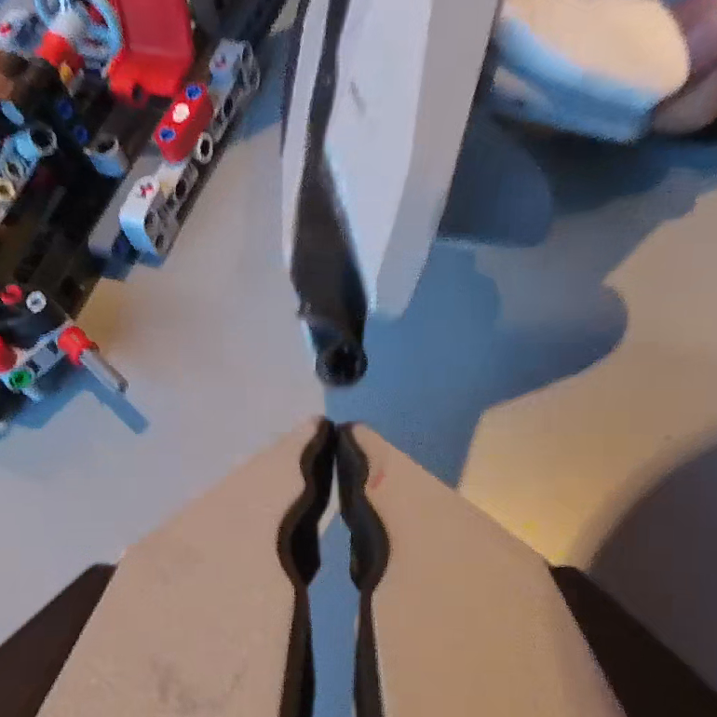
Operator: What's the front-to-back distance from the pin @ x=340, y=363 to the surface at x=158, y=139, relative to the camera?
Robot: approx. 9.0 centimetres
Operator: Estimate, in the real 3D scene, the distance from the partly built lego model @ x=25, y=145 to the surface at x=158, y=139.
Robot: approx. 3.6 centimetres
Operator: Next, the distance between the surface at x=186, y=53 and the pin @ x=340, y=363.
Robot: approx. 13.9 centimetres
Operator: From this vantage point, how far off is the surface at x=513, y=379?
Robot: approx. 19.0 centimetres
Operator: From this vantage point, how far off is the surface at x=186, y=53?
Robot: approx. 23.3 centimetres
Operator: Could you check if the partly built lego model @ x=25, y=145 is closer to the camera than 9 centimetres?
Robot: no
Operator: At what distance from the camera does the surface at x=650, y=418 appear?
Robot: approx. 18.0 centimetres
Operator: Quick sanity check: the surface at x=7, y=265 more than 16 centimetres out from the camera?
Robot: yes
